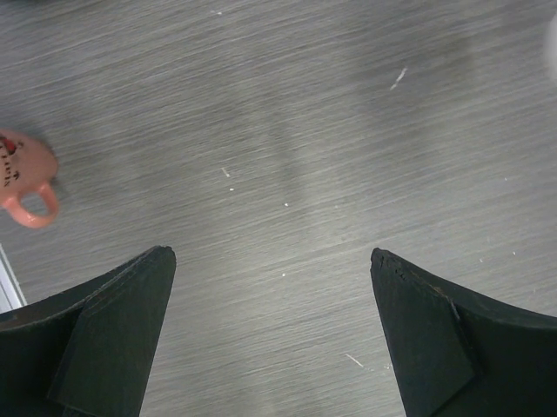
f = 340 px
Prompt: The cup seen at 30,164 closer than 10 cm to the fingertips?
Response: No.

